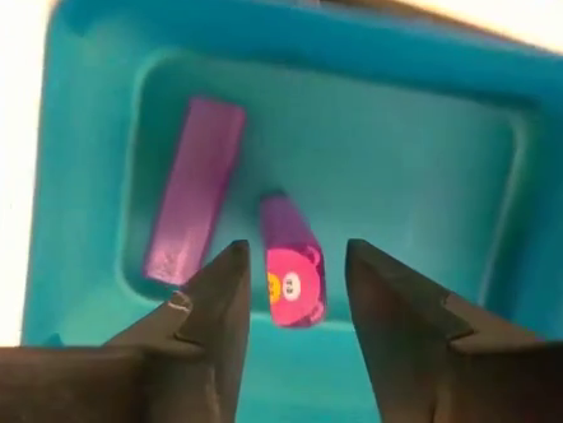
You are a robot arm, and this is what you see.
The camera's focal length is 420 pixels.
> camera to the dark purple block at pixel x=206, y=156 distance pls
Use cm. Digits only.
16.5
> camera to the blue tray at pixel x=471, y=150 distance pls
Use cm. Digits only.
18.4
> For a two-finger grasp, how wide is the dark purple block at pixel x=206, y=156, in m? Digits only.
0.022
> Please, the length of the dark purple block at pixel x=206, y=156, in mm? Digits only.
76
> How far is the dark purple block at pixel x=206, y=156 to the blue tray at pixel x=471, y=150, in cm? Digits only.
11.7
